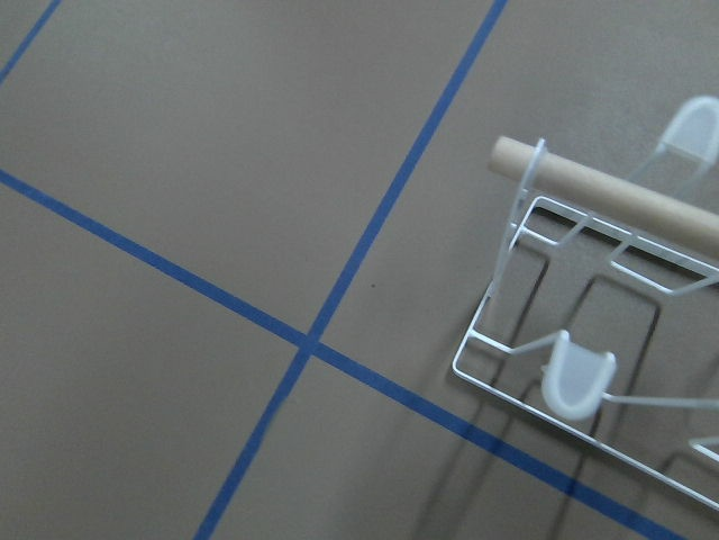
What's the range from the camera to the spot at pixel column 512, row 474 in cm? Answer: 31.3 centimetres
What's the distance from my viewpoint to the spot at pixel column 91, row 61 in cm? Answer: 47.4 centimetres
Of the two, the spot at pixel column 242, row 333 and the spot at pixel column 617, row 362, which one is farther back? Answer: the spot at pixel column 242, row 333
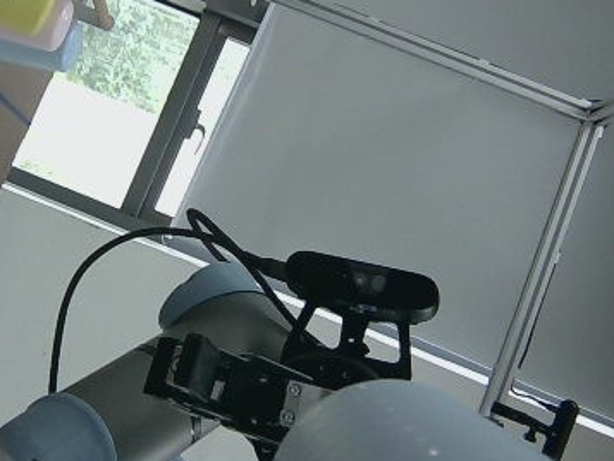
What's the range from the camera to the spot at pixel column 143, row 160 in cm? Answer: 277.9 centimetres
What's the distance from my viewpoint to the spot at pixel column 212, row 178 in cm? Answer: 263.0 centimetres
Of the two, the spot at pixel column 491, row 205 and the spot at pixel column 504, row 399, which one is farther back? Answer: the spot at pixel column 491, row 205
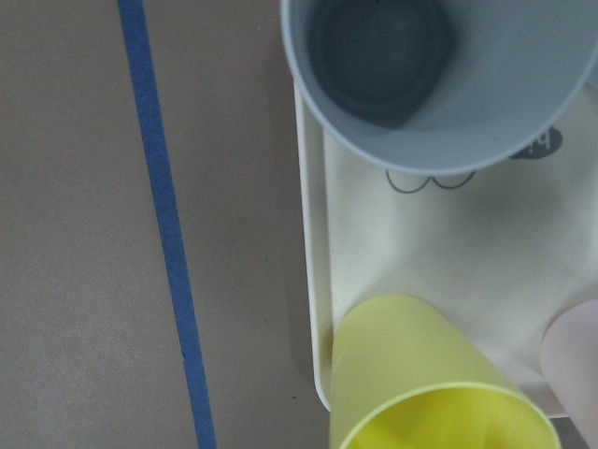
What's the range from the camera to the spot at pixel column 324, row 68 in cm? Answer: 17.6 centimetres
What's the distance from my viewpoint to the spot at pixel column 58, row 94 in cm? Answer: 18.0 centimetres
Of the two, the spot at pixel column 410, row 272 and the spot at pixel column 489, row 159, which one is farther back? Answer: the spot at pixel column 410, row 272
